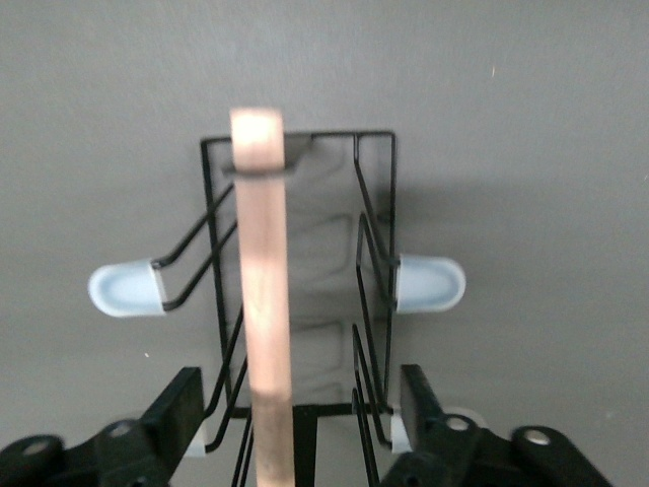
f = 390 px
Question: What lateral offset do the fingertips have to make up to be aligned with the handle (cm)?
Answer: Left by 0.8cm.

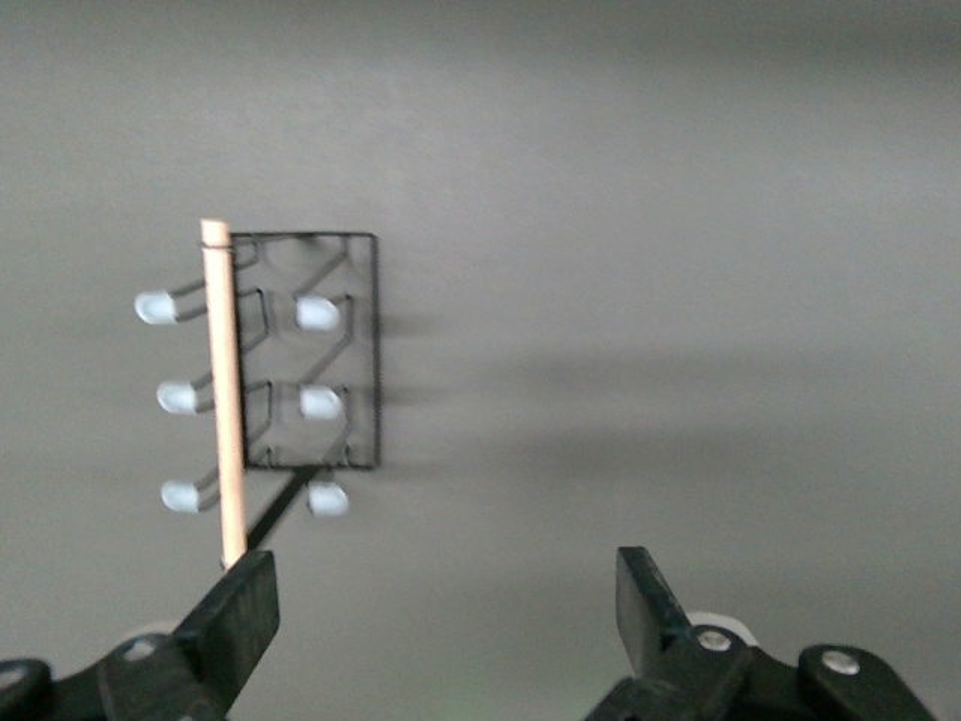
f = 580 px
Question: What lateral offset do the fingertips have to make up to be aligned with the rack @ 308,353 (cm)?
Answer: Left by 15.7cm.

